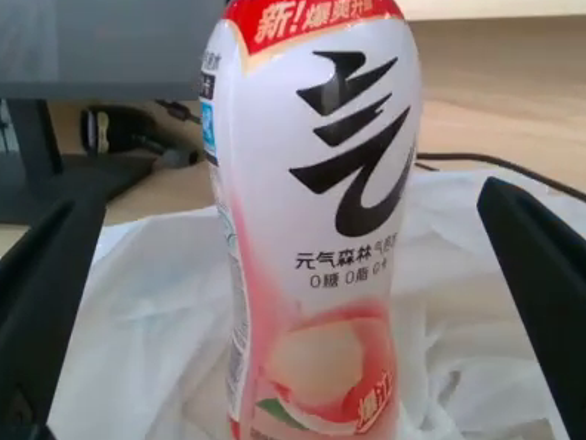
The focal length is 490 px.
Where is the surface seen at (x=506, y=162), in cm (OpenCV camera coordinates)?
(18.9, -5.1, 44.5)

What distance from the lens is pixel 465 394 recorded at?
211mm

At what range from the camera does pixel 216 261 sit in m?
0.222

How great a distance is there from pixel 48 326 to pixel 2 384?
0.054 feet

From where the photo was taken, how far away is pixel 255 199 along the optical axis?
139mm

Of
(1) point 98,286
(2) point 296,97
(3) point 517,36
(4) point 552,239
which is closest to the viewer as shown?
(4) point 552,239

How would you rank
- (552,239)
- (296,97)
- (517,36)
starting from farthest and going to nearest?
(517,36) → (296,97) → (552,239)

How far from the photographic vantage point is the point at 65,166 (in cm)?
55.4

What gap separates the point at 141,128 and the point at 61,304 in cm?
58.0

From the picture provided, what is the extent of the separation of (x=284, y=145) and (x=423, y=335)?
5.87 inches

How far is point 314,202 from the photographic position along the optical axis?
0.136 m

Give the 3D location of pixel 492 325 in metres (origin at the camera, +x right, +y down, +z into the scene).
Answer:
(0.085, 0.045, 0.216)

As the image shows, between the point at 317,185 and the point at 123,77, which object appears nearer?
the point at 317,185

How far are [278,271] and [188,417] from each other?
10.7 cm

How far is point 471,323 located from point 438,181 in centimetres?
6.8

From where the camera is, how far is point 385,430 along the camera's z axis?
18.5 centimetres

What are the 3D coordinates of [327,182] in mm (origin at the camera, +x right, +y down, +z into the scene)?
(9, -10, 133)

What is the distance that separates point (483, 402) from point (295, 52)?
6.33 inches

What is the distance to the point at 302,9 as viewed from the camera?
12.2 cm

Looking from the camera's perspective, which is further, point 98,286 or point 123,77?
point 123,77

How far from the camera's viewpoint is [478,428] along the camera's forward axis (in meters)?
0.199

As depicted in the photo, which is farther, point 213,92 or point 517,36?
point 517,36

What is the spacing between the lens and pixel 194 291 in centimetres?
22.0
